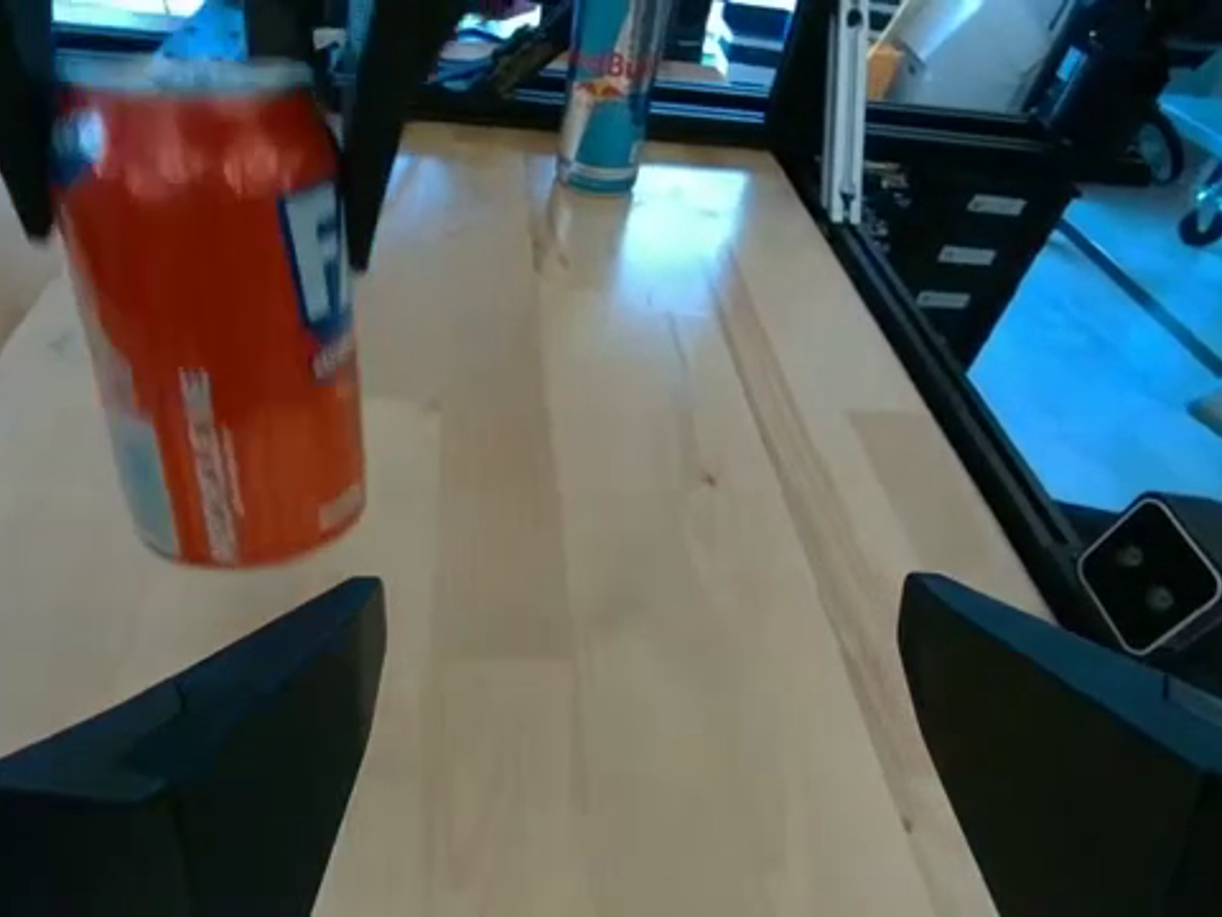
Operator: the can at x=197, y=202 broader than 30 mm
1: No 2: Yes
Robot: 2
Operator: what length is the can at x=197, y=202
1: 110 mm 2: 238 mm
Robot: 1
